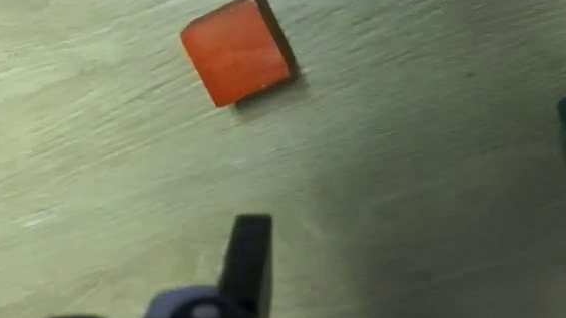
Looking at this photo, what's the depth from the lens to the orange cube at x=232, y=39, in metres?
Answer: approximately 0.333 m
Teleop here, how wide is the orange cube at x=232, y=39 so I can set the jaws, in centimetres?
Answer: approximately 4.2 cm
